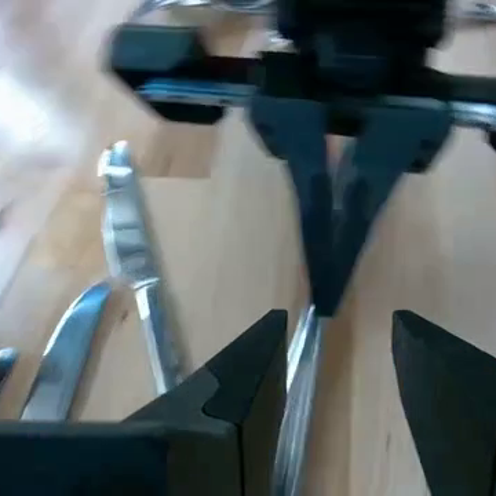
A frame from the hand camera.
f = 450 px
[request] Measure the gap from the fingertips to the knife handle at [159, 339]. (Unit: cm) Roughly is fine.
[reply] 13 centimeters
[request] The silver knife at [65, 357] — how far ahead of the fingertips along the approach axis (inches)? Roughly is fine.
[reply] 3 inches
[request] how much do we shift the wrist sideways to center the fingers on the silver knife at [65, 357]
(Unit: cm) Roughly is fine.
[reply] left: 12 centimeters
